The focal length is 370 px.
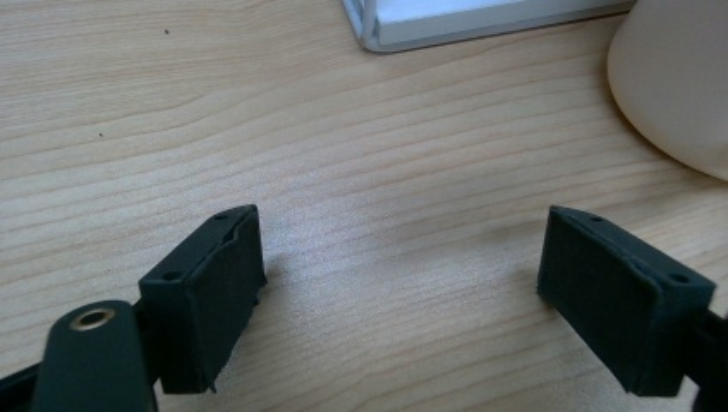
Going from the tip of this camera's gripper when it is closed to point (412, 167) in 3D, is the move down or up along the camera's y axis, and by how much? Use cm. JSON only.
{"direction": "up", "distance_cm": 2.0}

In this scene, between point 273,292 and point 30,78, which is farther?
point 30,78

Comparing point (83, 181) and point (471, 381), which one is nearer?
point (471, 381)

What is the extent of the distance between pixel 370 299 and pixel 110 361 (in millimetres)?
63

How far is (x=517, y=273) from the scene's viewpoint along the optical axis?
0.345ft

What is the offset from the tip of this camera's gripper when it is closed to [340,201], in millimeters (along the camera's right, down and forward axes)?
(-17, -9, 3)

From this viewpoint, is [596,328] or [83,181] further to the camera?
[83,181]

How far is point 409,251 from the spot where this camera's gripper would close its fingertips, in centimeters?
0.8

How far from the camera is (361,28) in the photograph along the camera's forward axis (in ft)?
0.478

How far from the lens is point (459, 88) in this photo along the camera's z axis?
13.9 cm

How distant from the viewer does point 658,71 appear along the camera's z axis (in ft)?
0.367

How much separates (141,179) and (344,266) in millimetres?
73

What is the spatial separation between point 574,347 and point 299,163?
0.095 metres

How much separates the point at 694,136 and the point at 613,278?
0.077 metres

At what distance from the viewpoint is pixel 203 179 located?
0.393 feet

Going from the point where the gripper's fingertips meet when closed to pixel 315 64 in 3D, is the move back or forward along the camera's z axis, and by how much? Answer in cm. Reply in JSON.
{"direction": "forward", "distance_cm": 3.1}

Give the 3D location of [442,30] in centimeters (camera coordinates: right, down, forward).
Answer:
(3.0, -6.7, 14.1)

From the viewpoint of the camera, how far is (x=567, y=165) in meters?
0.122

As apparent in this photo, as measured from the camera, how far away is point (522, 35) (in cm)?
15.3

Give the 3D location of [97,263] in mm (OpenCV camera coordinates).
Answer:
(-77, 16, 107)

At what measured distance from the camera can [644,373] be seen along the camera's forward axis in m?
0.063

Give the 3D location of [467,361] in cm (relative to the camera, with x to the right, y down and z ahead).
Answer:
(2.6, 3.9, 9.4)

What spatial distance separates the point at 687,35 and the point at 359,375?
0.418 ft

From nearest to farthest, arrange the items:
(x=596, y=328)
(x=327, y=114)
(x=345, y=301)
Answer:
(x=596, y=328) < (x=345, y=301) < (x=327, y=114)

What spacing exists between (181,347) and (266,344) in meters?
0.036

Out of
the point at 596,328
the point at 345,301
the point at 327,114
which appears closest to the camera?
the point at 596,328

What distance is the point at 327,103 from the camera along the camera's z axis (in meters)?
0.135
